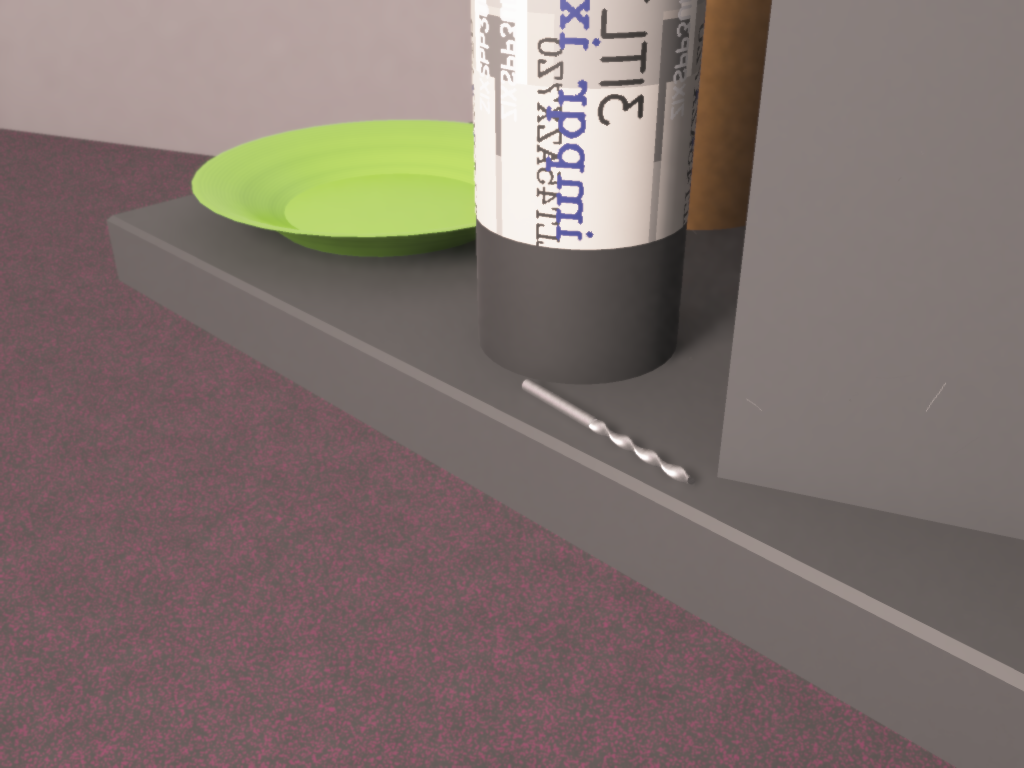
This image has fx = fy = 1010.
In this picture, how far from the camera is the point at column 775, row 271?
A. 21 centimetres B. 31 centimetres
A
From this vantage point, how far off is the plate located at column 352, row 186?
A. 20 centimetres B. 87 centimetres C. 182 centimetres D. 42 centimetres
D
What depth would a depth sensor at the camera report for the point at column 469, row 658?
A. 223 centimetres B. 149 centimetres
B
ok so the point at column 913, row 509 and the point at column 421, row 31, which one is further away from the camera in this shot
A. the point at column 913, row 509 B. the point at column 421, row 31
B
